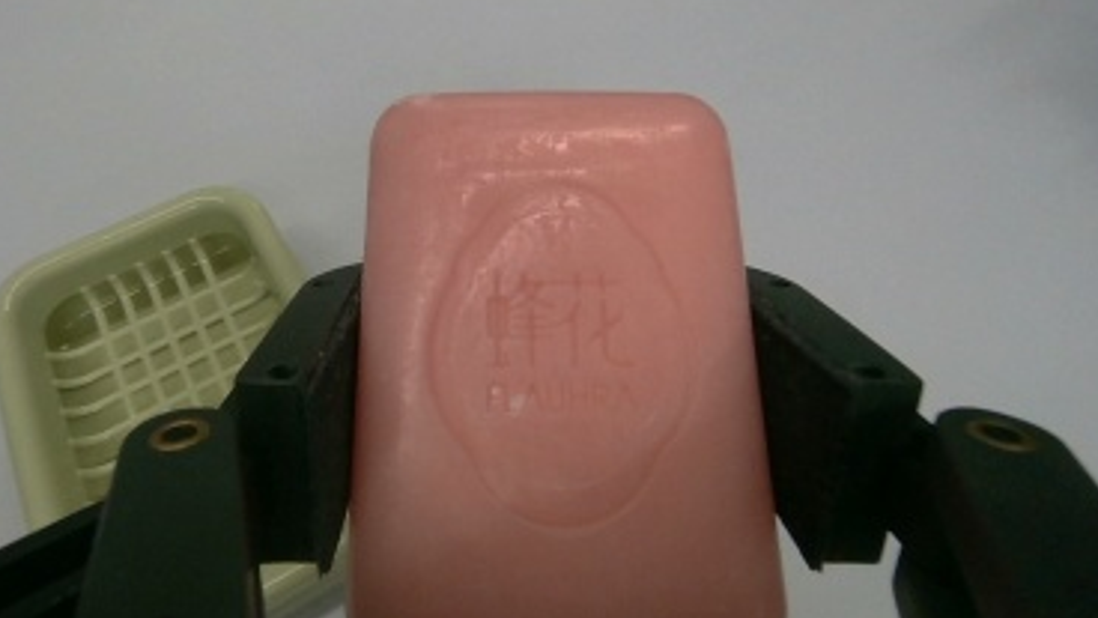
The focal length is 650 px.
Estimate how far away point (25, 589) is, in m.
0.062
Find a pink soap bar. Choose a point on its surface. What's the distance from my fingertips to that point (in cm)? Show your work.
Where the fingertips would meet: at (529, 318), depth ≈ 11.4 cm
Pink soap bar: at (565, 500), depth ≈ 7.5 cm
Forward = object depth - fingertip depth = 7.5 - 11.4 = -3.9 cm
Right of the fingertips ≈ 0.1 cm
Down from the fingertips ≈ 1.9 cm
Total distance = √(forward² + right² + down²) = √((-3.9)² + 0.1² + 1.9²) = 4.3 cm
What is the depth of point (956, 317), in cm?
21.6
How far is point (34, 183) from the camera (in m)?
0.244
